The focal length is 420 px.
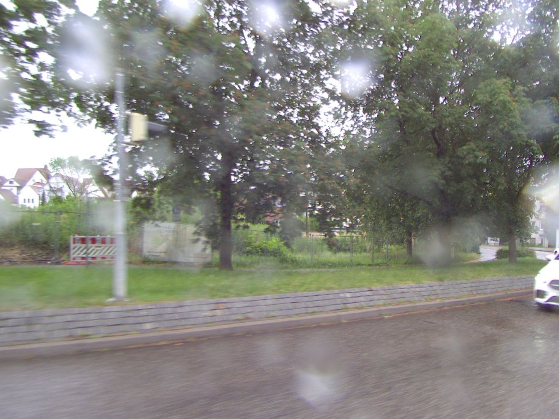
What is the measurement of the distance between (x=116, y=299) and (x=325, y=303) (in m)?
3.52

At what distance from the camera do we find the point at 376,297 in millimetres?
8088

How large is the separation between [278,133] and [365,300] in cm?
503

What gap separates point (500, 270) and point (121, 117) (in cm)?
1178

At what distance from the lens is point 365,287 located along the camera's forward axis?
8.23 metres

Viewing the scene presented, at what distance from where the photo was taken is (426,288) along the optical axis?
914 centimetres

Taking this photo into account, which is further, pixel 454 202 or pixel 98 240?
pixel 454 202

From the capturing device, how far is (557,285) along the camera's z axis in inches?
348

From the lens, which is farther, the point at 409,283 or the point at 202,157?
the point at 202,157

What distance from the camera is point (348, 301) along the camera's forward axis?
7594 mm

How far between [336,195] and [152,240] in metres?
10.6

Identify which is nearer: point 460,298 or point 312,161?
point 460,298

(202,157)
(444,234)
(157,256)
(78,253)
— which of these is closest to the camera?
(202,157)

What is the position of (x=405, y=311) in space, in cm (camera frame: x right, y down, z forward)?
(244, 189, 805)

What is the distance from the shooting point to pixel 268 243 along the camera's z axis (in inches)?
984

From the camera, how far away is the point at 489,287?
10.7 meters

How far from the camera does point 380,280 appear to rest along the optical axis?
9.01 metres

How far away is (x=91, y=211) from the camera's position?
65.8 feet

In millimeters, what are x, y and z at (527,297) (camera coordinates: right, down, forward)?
(6177, 2110, 10384)

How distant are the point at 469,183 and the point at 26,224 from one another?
17110 millimetres

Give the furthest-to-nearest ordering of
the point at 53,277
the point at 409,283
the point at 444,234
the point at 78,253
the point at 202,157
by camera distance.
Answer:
the point at 444,234
the point at 78,253
the point at 202,157
the point at 409,283
the point at 53,277

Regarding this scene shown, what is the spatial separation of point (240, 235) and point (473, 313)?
18.3 metres

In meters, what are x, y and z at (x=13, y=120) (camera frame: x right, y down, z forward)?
(-5.02, -1.61, 7.98)
